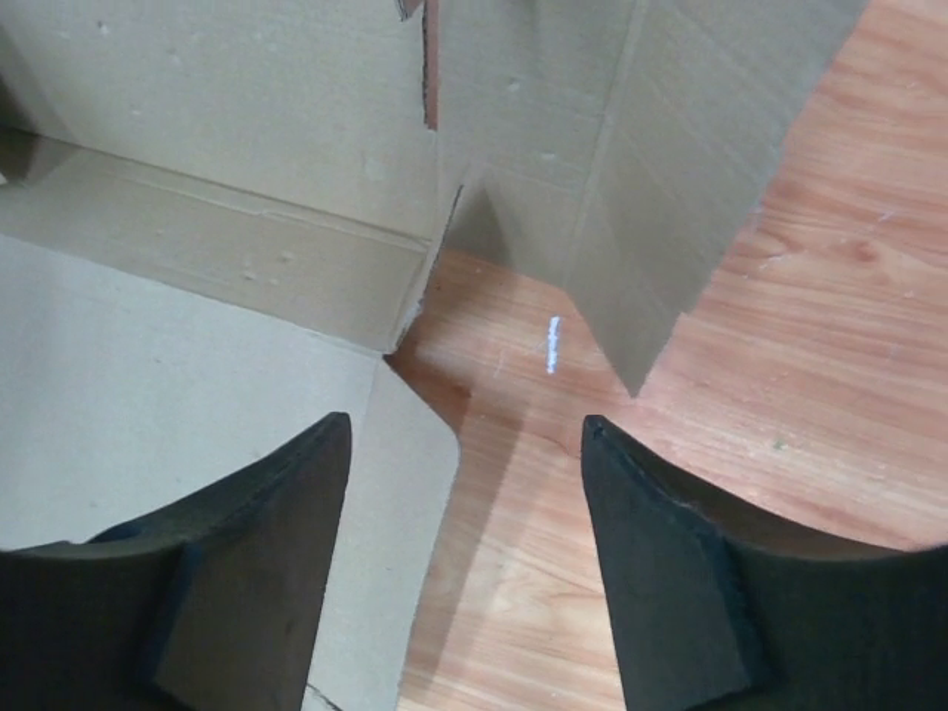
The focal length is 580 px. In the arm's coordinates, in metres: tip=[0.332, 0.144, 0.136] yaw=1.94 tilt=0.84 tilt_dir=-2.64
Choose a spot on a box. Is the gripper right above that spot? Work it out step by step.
Box: pixel (228, 203)
Spot straight below the gripper: (493, 383)
Error right in the image ≈ -0.130 m
Error up in the image ≈ 0.086 m
Image right, in the arm's axes = (cos(yaw), sin(yaw)) = (cos(1.94), sin(1.94)) = (-0.361, 0.933)
Image up, in the arm's axes = (-sin(yaw), cos(yaw)) = (-0.933, -0.361)
Move = error right × image right + error up × image up = -0.130 × (-0.361, 0.933) + 0.086 × (-0.933, -0.361) = (-0.033, -0.152) m
Target = tip + move = (0.332, 0.144) + (-0.033, -0.152) = (0.299, -0.008) m
Length of the move = √((-0.033)² + (-0.152)²) = 0.156 m
Lined up (within 0.02 m)? 0.156 ≥ 0.02, so no
